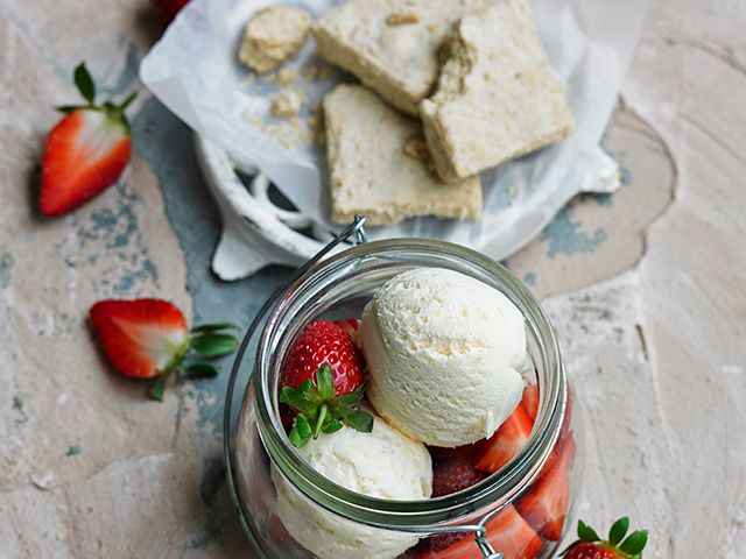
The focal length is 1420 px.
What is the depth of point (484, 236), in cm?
49.7
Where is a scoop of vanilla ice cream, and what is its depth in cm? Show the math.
Location: (442, 356)
Endpoints: (409, 270), (474, 440)
Span in the image = √((474 − 409)² + (440 − 270)²) = 182 px
True span ≈ 5.0 cm
Depth = focal length × true span ÷ span in the image = 1420 × 5.0 ÷ 182 = 39.0 cm
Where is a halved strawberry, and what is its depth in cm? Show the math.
Location: (84, 150)
Endpoints: (57, 214), (106, 101)
Span in the image = √((106 − 57)² + (214 − 101)²) = 123 px
True span ≈ 4.4 cm
Depth = focal length × true span ÷ span in the image = 1420 × 4.4 ÷ 123 = 50.8 cm
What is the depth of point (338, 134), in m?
0.50
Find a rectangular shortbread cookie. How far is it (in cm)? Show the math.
Location: (385, 164)
Endpoints: (324, 111), (474, 219)
Span in the image = √((474 − 324)² + (219 − 111)²) = 185 px
True span ≈ 6.5 cm
Depth = focal length × true span ÷ span in the image = 1420 × 6.5 ÷ 185 = 49.9 cm
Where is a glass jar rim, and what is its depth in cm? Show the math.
Location: (422, 507)
Endpoints: (257, 411), (564, 402)
Span in the image = √((564 − 257)² + (411 − 402)²) = 307 px
True span ≈ 8.2 cm
Depth = focal length × true span ÷ span in the image = 1420 × 8.2 ÷ 307 = 37.9 cm
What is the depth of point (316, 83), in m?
0.53
